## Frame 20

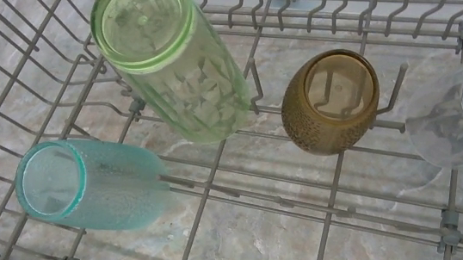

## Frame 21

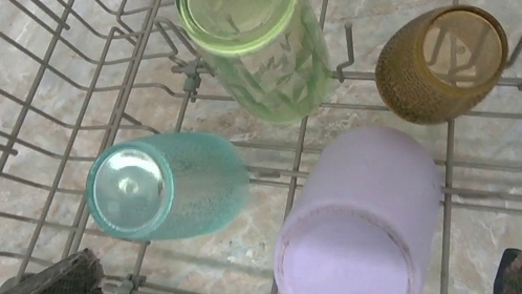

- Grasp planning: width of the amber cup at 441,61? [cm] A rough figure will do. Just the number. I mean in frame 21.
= 6
